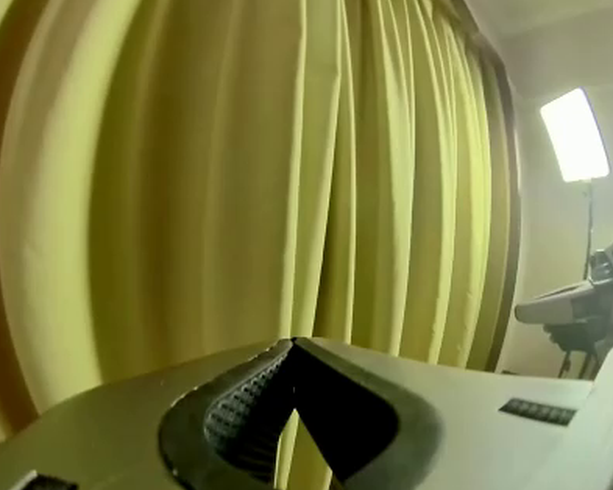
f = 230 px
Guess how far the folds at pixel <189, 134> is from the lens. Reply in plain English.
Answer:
Relative to the camera, the folds at pixel <189, 134> sits at a depth of 359 mm.
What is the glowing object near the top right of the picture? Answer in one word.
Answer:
Lamp
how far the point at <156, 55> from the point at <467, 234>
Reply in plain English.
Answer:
The Euclidean distance from the point at <156, 55> to the point at <467, 234> measures 1209 mm.
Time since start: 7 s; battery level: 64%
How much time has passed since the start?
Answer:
7 seconds have passed since the start.
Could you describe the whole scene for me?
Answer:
A black gripper reaches over a pale tabletop in front of a tall, yellowish curtain hanging in folds. To the right, a bright lamp on a stand lights a plain wall, with some grey equipment below it.
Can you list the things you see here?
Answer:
I can see a long yellow curtain, a pale table, black gripper fingers, a bright lamp on a stand and part of some grey equipment.
